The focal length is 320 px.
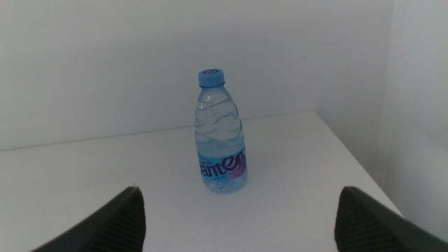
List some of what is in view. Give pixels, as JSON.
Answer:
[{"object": "water bottle", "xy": [220, 133]}]

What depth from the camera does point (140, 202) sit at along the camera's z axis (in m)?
0.112

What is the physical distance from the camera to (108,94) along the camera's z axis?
621mm

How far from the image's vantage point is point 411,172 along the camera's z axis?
585mm

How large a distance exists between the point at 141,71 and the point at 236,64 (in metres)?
0.184

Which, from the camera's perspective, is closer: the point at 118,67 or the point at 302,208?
the point at 302,208

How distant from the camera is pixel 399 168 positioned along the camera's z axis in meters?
0.629

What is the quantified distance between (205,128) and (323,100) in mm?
348

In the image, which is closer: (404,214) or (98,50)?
(98,50)

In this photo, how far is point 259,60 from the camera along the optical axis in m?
0.607

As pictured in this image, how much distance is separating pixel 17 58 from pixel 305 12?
53.0cm

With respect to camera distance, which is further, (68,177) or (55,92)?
(55,92)

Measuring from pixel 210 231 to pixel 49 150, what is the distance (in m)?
0.420

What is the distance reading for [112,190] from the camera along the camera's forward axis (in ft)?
1.543

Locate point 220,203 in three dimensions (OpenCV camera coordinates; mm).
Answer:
(-5, 103, 420)

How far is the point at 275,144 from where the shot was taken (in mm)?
550

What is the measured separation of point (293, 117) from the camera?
2.119ft

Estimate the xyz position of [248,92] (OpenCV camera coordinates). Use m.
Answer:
(0.050, -0.066, 0.636)
